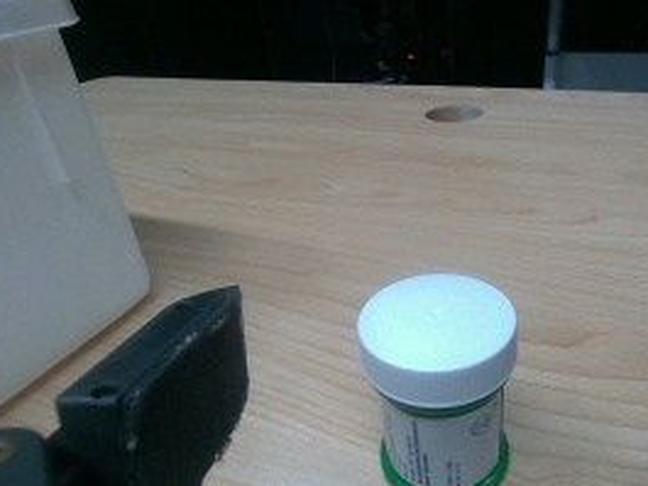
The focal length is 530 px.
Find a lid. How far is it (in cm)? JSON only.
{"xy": [438, 318], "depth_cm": 13.4}
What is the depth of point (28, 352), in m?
0.195
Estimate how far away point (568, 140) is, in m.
0.375
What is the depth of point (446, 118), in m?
0.440
